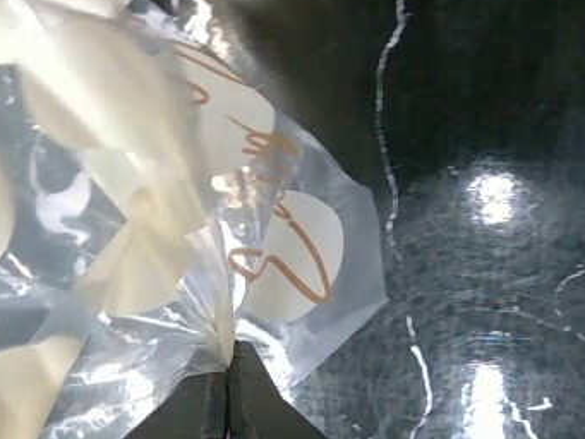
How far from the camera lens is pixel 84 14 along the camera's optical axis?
0.158 meters

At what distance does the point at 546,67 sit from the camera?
0.144 metres

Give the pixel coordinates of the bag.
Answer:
(108, 196)

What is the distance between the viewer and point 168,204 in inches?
6.44

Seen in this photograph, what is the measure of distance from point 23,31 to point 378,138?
0.090m

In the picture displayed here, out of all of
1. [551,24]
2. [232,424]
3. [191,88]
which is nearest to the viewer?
[232,424]

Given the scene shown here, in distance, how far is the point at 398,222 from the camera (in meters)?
0.170

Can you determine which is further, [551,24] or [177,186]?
[177,186]

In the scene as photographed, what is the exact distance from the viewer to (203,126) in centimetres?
16.1

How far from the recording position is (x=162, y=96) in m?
0.161

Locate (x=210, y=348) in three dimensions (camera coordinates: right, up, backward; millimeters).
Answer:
(-17, -26, -134)

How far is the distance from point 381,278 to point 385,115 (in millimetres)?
45

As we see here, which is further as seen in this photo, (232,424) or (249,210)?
(249,210)

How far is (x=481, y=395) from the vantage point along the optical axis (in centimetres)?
18.9

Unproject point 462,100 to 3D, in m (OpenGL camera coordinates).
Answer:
(0.036, 0.026, -0.152)

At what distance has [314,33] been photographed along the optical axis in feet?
0.499

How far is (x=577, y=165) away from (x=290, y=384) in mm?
103

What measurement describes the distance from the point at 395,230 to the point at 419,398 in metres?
0.056
